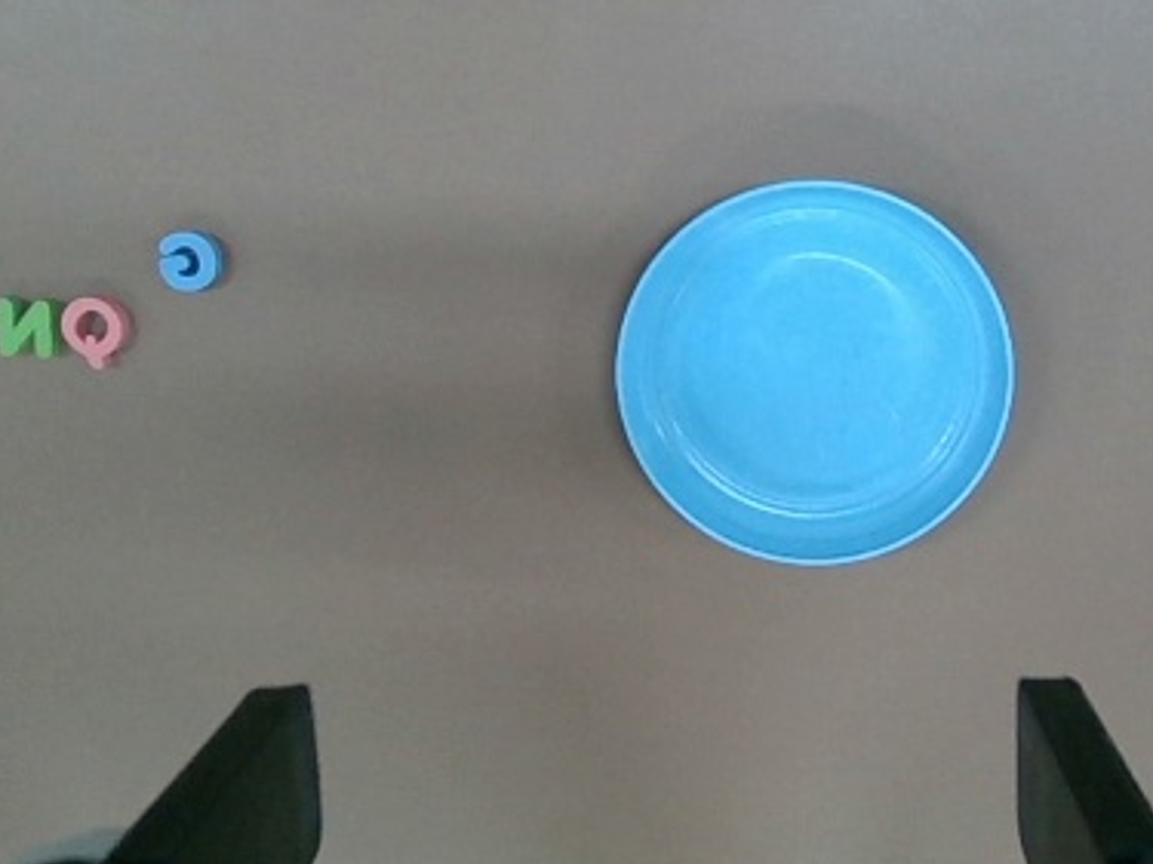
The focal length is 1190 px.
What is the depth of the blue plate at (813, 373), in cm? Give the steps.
Actual size ≈ 19.8 cm
Opposite edges: (616, 373), (1013, 373)
Size in pixels = 1013 - 616 = 397 px
Distance from the camera = focal length · actual size / size in pixels = 1190 · 19.8 / 397 = 59.4 cm
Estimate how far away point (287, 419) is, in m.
0.636
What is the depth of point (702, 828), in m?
0.663
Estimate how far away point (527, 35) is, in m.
0.598
